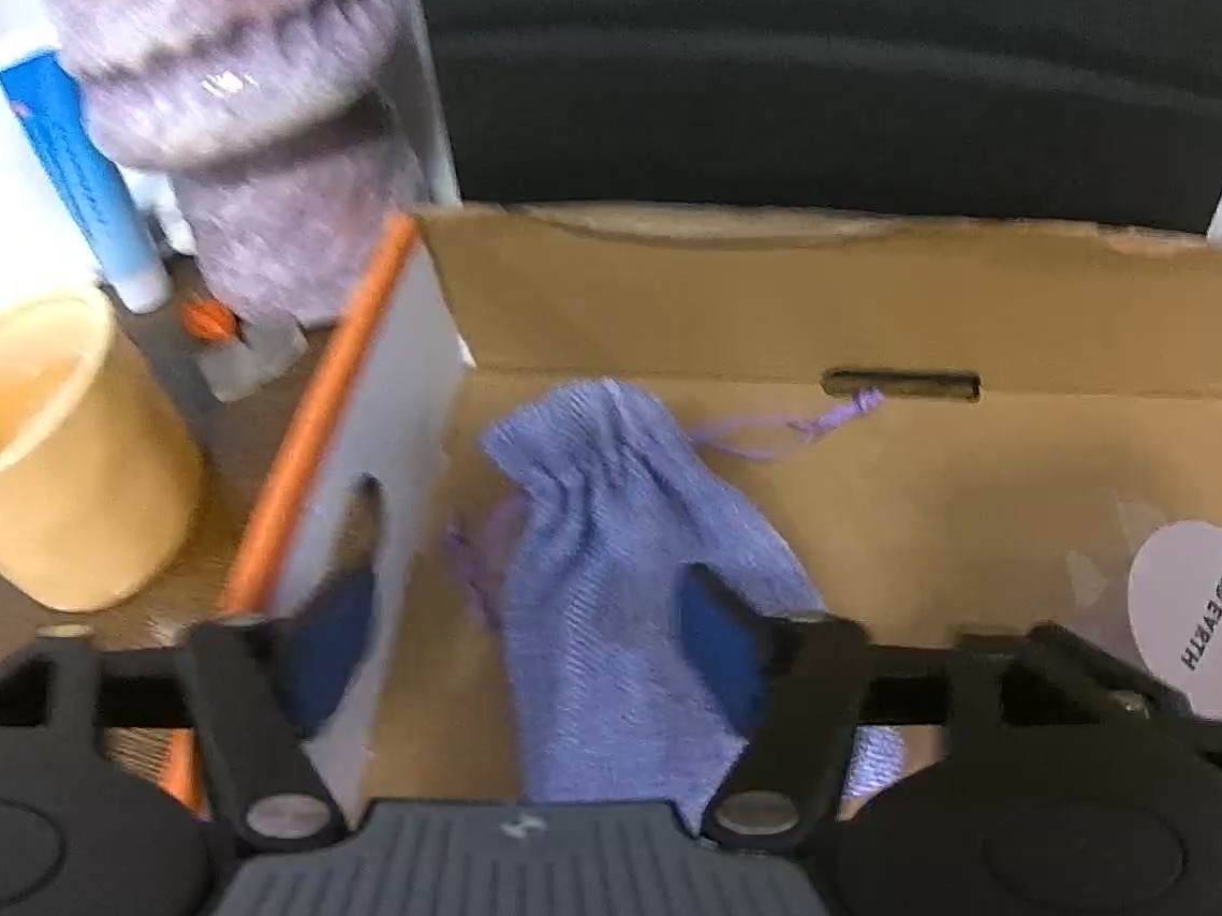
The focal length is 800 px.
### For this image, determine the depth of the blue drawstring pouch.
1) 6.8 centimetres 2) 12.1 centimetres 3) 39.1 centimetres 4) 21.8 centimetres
4

